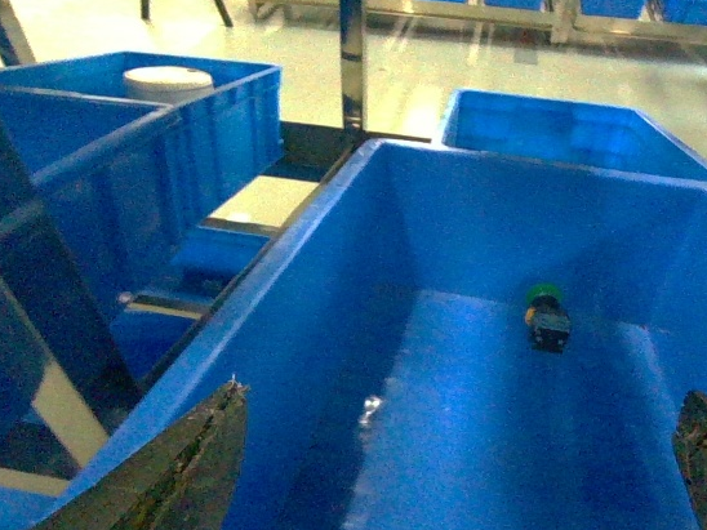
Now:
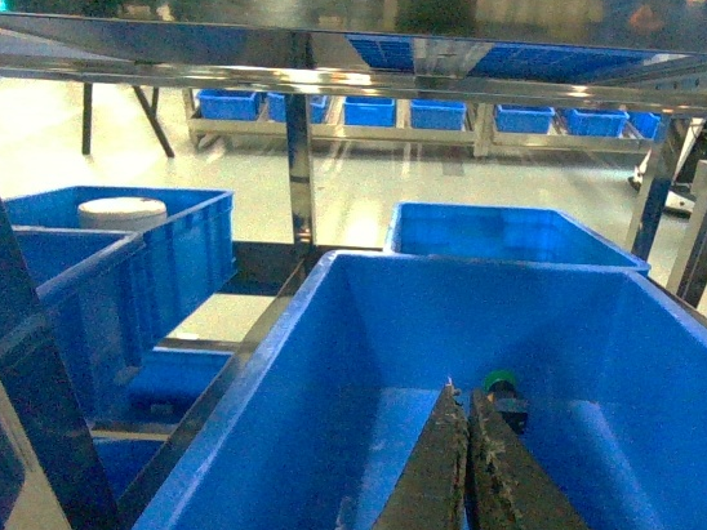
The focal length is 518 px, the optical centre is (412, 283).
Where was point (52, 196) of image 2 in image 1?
[98, 61]
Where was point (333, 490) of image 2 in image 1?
[357, 388]
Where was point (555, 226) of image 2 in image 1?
[631, 128]
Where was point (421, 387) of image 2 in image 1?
[459, 292]
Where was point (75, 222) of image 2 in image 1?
[124, 90]
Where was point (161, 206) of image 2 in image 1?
[208, 79]
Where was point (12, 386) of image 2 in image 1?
[7, 262]
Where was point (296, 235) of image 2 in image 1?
[345, 119]
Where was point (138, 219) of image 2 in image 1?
[183, 92]
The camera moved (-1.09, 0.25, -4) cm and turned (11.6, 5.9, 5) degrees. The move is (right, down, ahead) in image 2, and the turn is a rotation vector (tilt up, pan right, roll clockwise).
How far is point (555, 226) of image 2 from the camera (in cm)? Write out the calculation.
Same point in image 1: (631, 128)
Lens distortion: small
Without the rotation = (631, 128) rotated by (-11.6, -5.9, -5) degrees = (554, 226)
Shift in x = 554 - 555 = -1 px, too small to triangulate
Estimated depth ≈ 100.2 cm
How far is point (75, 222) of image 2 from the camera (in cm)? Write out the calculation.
Same point in image 1: (124, 90)
Lens distortion: small
Without the rotation = (124, 90) rotated by (-11.6, -5.9, -5) degrees = (55, 222)
Shift in x = 55 - 75 = -20 px
Pixels from centre = 55 - 412 = -357 px
Depth = (focal length · move right - pixels from centre · move ahead) / shift = (518 · (-1.09) - (-357) · (-4)) / (-20) = (-564.62 - 1428) / (-20) = -1992.62 / (-20) = 99.6 cm
